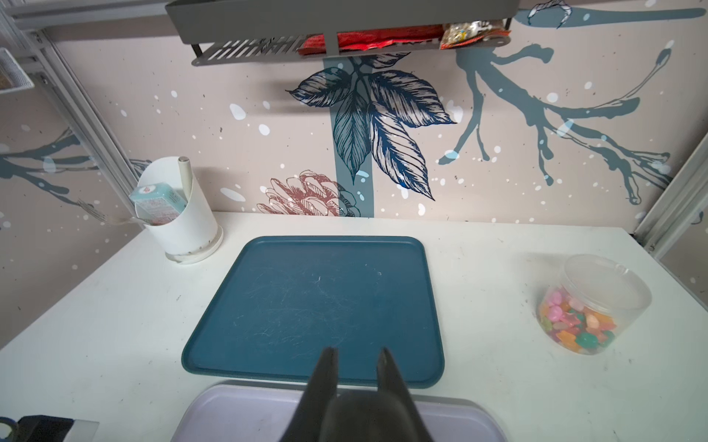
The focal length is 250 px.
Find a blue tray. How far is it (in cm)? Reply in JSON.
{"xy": [306, 298], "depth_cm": 43.2}
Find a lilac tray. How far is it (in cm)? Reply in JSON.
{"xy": [237, 414], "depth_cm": 31.1}
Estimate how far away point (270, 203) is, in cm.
63.7
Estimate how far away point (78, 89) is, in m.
0.521
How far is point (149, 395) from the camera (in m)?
0.338
